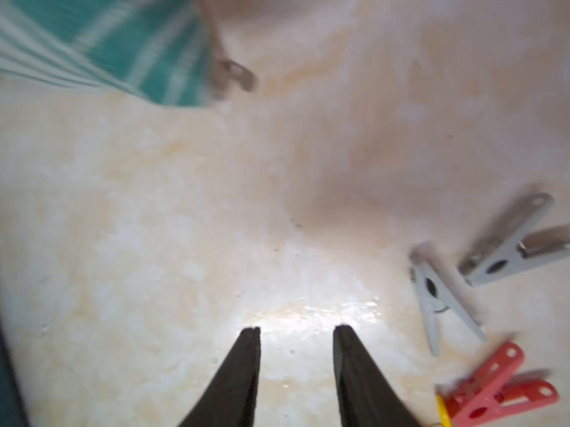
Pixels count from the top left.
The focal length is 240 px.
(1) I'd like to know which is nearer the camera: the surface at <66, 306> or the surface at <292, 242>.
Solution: The surface at <292, 242>
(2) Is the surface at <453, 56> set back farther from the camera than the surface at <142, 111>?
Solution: No
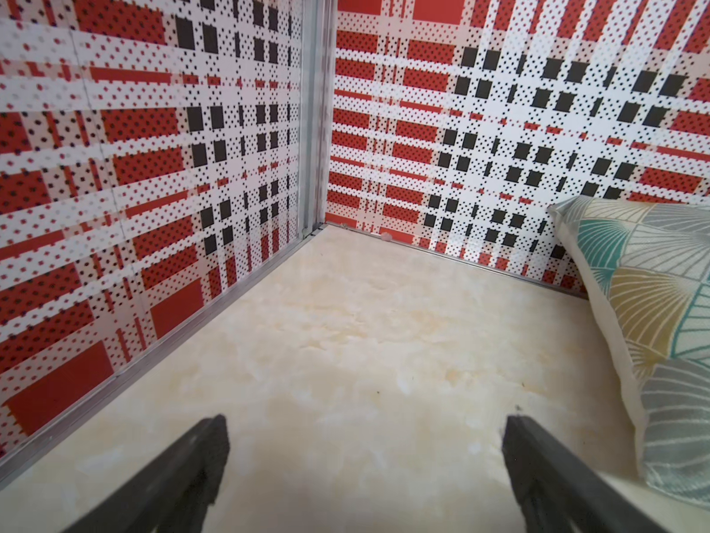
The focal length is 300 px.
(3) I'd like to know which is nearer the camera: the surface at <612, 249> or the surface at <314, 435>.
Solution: The surface at <314, 435>
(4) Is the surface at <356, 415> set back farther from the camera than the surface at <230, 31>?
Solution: No
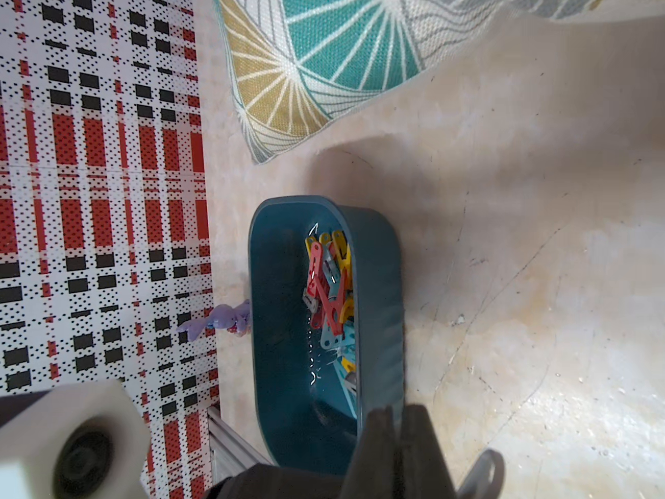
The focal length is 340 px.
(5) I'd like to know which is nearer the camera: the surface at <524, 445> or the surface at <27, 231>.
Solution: The surface at <524, 445>
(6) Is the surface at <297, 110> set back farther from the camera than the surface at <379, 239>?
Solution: No
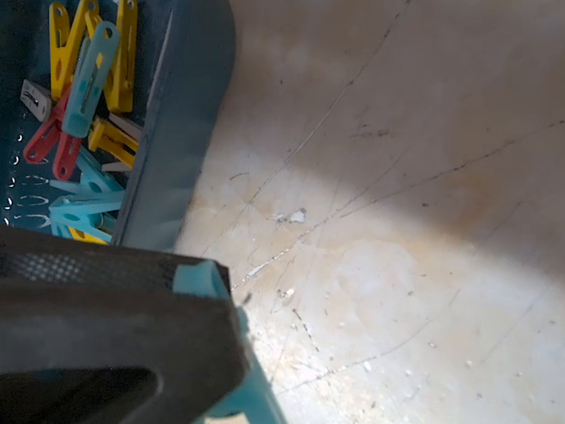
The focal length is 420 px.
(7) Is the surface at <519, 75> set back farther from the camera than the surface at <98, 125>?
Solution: No
